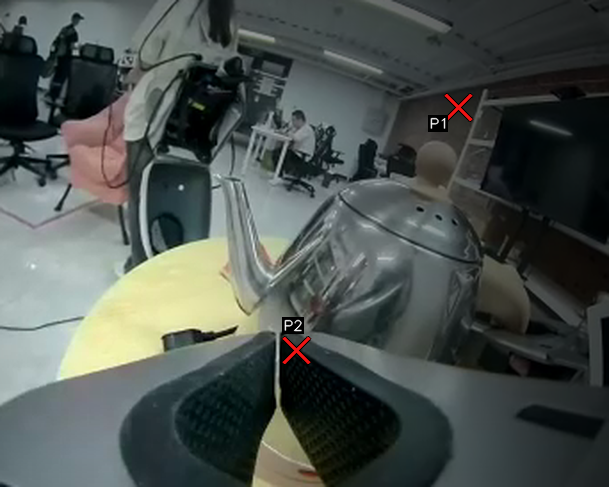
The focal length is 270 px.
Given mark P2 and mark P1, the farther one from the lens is mark P1.
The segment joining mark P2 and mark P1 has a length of 5.0 meters.
